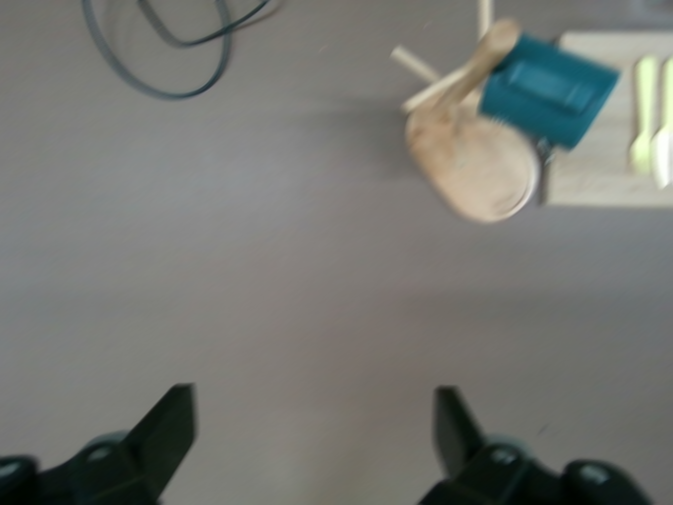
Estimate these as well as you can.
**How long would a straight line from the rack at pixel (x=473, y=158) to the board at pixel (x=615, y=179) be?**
205 millimetres

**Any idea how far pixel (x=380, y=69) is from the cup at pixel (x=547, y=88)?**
316 millimetres

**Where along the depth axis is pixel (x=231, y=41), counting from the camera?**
608 millimetres

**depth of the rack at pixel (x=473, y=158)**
599 millimetres

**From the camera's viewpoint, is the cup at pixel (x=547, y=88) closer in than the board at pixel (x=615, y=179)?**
Yes

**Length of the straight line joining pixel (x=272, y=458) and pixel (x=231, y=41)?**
671 millimetres

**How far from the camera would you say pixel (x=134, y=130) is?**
633 millimetres

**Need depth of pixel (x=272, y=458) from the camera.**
687 millimetres

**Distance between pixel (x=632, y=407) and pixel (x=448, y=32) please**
646 millimetres

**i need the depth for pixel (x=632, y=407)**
640 millimetres

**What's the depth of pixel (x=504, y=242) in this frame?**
622 millimetres

